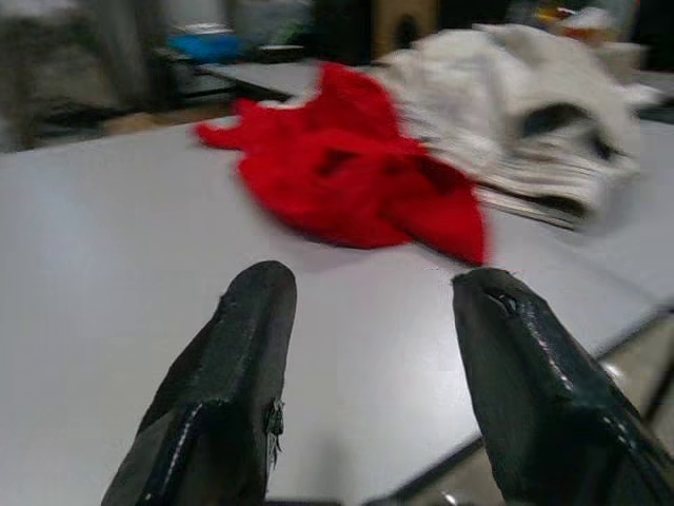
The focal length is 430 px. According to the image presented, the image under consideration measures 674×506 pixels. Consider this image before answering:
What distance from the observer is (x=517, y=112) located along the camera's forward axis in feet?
1.444

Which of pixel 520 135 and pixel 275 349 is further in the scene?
pixel 520 135

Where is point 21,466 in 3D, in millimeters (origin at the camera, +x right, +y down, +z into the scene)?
(-143, 96, 194)

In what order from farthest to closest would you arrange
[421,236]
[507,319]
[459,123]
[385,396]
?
[459,123] > [421,236] > [385,396] > [507,319]

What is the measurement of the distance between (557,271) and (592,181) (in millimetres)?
99

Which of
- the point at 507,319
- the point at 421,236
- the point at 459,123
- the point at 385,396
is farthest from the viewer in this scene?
the point at 459,123

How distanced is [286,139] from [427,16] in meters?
0.624

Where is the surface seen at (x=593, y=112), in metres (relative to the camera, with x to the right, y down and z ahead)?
(0.235, -0.132, 0.400)

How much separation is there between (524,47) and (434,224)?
0.319 meters

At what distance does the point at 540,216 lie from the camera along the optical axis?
37.7 centimetres

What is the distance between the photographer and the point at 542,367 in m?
0.062

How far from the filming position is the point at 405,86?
0.525 metres

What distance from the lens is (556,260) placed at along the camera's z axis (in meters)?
0.323

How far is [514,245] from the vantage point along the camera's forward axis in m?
0.345

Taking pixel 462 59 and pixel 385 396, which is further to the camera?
pixel 462 59

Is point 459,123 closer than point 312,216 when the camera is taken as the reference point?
No

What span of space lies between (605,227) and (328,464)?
1.021 ft

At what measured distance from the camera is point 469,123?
487mm

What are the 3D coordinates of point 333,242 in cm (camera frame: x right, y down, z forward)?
(-0.6, -0.9, 35.8)

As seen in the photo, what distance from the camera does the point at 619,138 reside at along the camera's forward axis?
1.299 ft

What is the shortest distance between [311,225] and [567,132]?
0.261 metres

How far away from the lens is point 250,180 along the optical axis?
458mm

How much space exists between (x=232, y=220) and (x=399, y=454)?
27.3cm
